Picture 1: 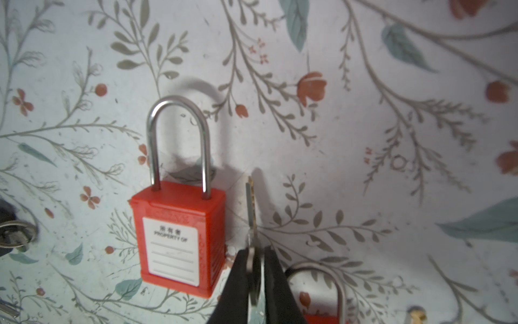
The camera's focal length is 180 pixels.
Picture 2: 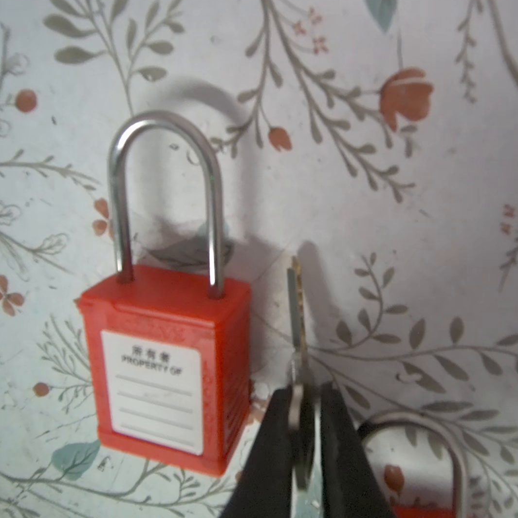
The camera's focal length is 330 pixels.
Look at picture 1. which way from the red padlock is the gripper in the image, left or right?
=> right
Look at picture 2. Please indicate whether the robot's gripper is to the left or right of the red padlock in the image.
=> right
